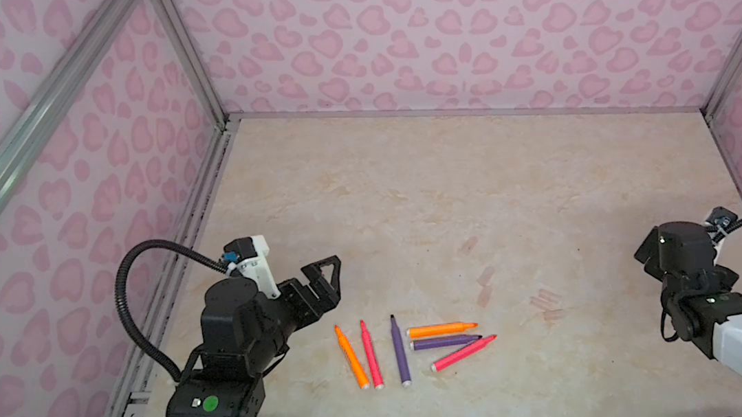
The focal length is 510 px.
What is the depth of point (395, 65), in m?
1.167
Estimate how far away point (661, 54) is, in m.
1.146
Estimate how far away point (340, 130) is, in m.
1.212
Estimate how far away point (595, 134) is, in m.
1.197
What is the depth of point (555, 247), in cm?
100.7
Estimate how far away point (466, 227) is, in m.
1.030
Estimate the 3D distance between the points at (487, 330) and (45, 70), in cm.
79.5
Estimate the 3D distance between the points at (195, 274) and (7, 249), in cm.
33.4
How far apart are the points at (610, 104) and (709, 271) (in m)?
0.658
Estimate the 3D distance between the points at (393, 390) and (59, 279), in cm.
53.4
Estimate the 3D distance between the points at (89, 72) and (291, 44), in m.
0.418
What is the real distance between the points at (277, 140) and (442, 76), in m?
0.408
